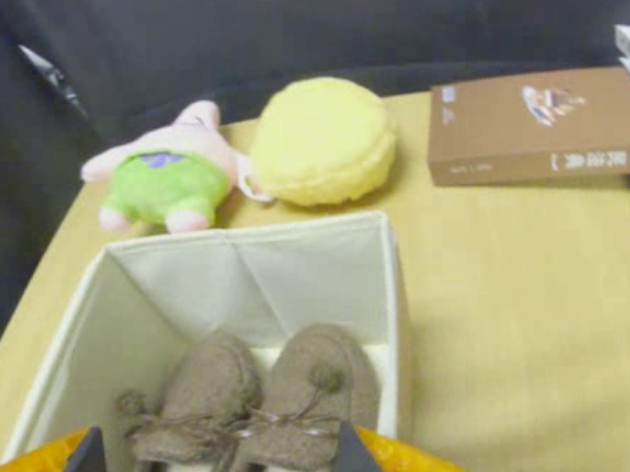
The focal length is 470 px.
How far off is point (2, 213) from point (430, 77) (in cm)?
77.6

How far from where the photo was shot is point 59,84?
2.609 ft

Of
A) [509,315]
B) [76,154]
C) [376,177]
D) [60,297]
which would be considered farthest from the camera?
[76,154]

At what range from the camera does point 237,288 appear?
33.1 centimetres

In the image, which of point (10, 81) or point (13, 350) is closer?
point (13, 350)

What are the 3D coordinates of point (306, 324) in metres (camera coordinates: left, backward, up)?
(0.005, -0.350, -0.076)

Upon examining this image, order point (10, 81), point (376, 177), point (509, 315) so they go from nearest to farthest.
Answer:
point (509, 315)
point (376, 177)
point (10, 81)

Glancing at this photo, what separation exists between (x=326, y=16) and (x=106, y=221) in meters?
0.532

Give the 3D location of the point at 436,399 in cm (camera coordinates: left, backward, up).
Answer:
(-10.2, -34.5, -14.6)

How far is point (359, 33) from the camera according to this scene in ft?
2.422

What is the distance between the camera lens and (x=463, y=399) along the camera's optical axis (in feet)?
1.113

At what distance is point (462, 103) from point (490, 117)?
2.26 inches

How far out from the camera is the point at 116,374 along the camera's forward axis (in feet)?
0.982

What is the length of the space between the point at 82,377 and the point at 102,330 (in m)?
0.042

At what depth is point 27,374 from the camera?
0.472 metres

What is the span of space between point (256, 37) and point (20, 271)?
0.611 meters

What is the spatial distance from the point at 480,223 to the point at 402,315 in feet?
0.835

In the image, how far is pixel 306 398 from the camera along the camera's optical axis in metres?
0.294

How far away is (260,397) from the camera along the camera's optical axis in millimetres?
321

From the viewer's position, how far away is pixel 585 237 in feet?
1.337

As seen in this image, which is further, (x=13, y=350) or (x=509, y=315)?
(x=13, y=350)

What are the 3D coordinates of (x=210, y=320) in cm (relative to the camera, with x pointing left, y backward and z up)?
(8.3, -36.8, -7.9)
